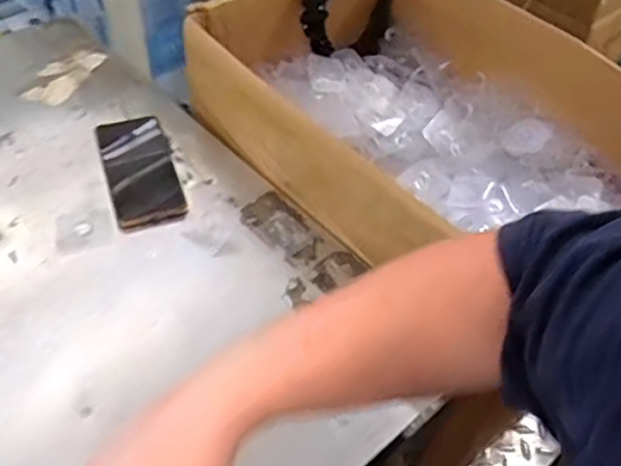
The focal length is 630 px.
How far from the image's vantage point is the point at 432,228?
56.8 cm

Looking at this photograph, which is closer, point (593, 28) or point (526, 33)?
point (526, 33)

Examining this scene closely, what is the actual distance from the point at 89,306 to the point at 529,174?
0.51 meters

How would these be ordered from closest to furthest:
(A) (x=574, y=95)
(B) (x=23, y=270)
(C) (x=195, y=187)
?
(B) (x=23, y=270)
(C) (x=195, y=187)
(A) (x=574, y=95)

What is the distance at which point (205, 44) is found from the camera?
71.6cm

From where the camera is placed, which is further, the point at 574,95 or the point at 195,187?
the point at 574,95

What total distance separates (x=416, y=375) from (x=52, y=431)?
0.35 metres

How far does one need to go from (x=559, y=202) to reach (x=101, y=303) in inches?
20.03

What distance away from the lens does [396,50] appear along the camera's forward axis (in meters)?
0.90

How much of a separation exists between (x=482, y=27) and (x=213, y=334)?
0.54 metres

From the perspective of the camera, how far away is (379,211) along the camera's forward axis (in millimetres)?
605

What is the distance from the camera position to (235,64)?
0.69 meters

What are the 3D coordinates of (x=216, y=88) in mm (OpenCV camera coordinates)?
(-110, -169, 745)

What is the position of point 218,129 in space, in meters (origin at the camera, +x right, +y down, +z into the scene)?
(-0.114, -0.129, 0.786)

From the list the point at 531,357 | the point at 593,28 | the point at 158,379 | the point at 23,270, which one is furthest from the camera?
the point at 593,28

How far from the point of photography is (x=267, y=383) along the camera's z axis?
34.5 centimetres

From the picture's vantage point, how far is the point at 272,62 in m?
0.85

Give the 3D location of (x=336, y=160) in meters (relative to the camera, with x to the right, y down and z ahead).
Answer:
(0.026, -0.072, 0.622)

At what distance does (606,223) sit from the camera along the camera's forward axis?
0.31 m

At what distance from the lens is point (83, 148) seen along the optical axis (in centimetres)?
73.7

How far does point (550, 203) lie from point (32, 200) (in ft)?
1.90

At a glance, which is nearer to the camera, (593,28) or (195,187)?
(195,187)

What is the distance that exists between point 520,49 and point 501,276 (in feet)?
1.89
